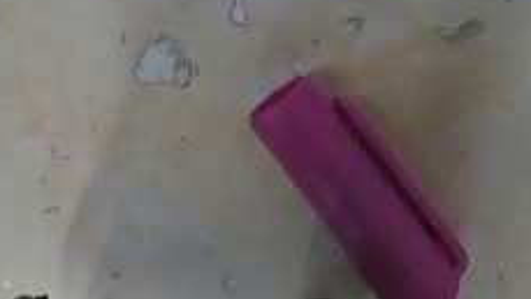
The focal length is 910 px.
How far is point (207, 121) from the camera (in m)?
0.14
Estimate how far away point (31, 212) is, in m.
0.16
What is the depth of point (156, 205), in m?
0.15
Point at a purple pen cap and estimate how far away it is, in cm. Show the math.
Position in the image: (325, 142)
Edges: (327, 229), (407, 169)
Size in the image = √((407 - 327)² + (229 - 169)²) = 100 px
Real size ≈ 1.5 cm
Depth = focal length · real size / size in the image = 910 · 1.5 / 100 = 13.7 cm
